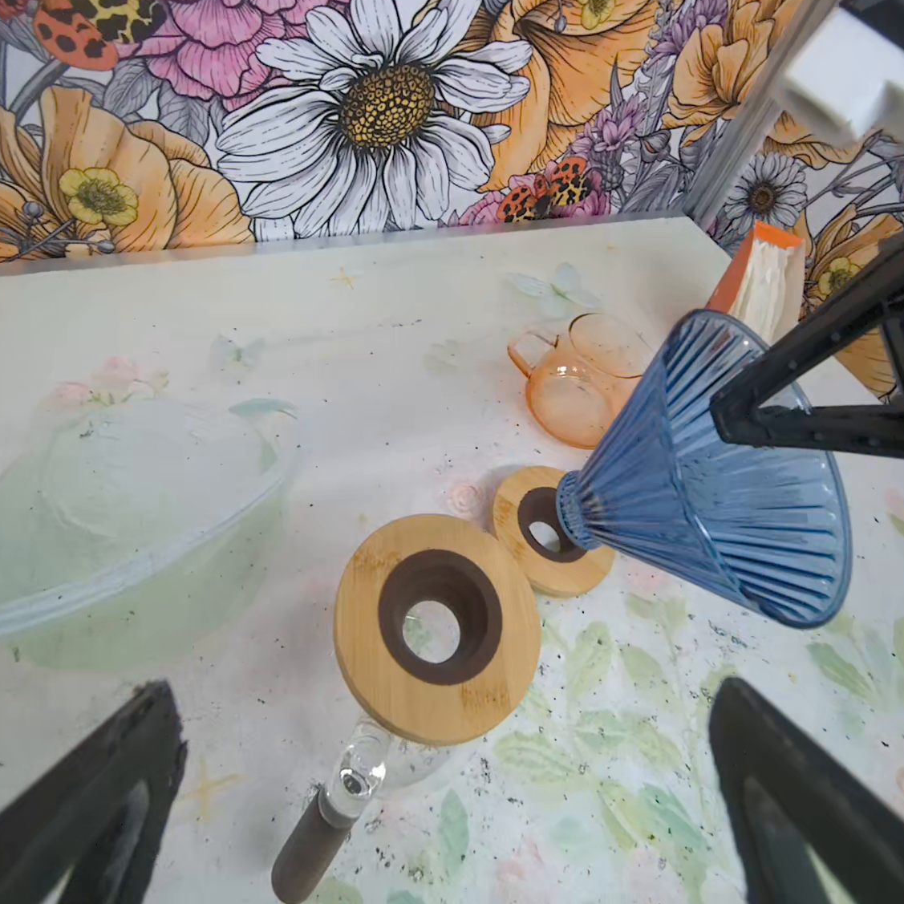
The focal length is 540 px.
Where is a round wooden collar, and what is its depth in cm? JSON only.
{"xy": [427, 559], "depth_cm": 27.4}
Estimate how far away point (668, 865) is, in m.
0.321
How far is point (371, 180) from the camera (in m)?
0.616
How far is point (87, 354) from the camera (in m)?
0.448
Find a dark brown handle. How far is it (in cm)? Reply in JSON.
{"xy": [314, 840], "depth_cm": 23.3}
